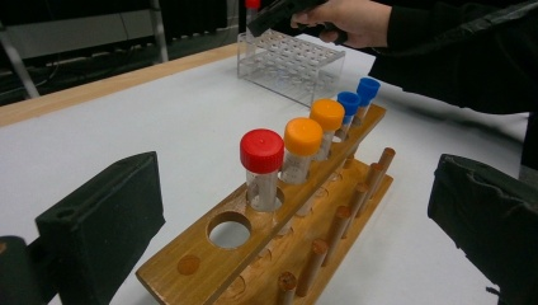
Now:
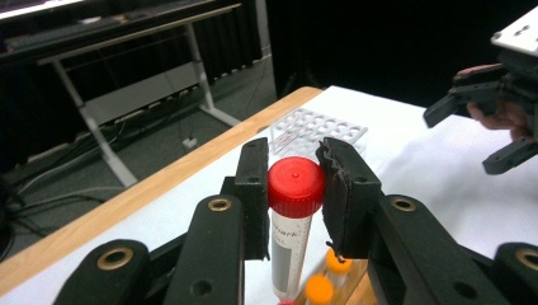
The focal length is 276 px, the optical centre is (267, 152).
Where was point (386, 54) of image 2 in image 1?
hidden
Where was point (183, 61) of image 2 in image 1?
[139, 8]
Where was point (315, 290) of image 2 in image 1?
[297, 128]
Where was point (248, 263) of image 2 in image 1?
[196, 168]
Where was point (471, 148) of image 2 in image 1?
hidden
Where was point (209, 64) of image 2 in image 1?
[169, 21]
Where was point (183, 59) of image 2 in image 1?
[139, 8]
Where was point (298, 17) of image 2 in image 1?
out of view
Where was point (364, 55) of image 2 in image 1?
hidden
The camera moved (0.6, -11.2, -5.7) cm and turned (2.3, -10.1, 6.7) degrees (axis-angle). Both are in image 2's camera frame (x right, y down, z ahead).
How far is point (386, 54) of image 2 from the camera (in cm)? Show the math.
Same point in image 1: hidden, so can't triangulate
Depth ≈ 127.5 cm
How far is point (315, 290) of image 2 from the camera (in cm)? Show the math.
Same point in image 1: (297, 128)
Lens distortion: small
Without the rotation = (297, 128) rotated by (-2.3, 10.1, -6.7) degrees = (345, 132)
Parallax in y = 132 - 290 = -158 px
Pixels from centre = 132 - 152 = -20 px
Depth = (focal length * move down - pixels from centre * move ahead) / parallax = (276 * (-11.2) - (-20) * (-5.7)) / (-158) = (-3091.2 - 114) / (-158) = -3205.2 / (-158) = 20.3 cm
